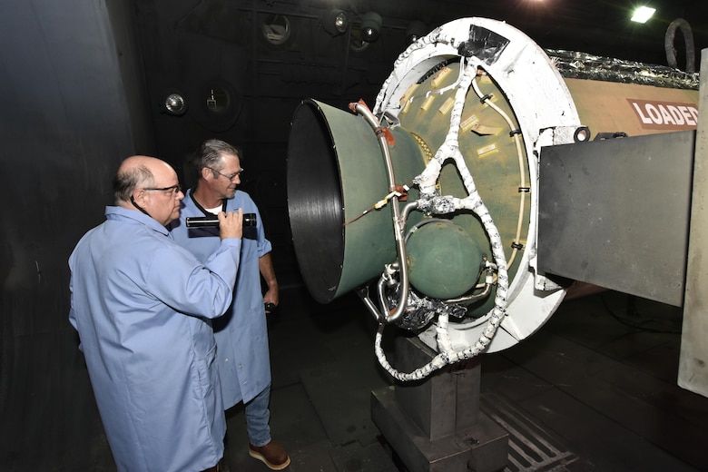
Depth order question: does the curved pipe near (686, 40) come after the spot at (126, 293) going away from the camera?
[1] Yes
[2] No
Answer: 1
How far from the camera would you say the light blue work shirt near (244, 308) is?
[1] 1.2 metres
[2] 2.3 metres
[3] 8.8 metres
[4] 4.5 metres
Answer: 2
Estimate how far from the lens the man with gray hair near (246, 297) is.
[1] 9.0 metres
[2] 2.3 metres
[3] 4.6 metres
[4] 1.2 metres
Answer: 2
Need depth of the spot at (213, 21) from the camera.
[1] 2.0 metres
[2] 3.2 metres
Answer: 2
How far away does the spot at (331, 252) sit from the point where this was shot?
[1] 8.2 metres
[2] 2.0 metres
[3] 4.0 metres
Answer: 2
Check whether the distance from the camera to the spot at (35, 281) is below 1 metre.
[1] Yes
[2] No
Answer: 2
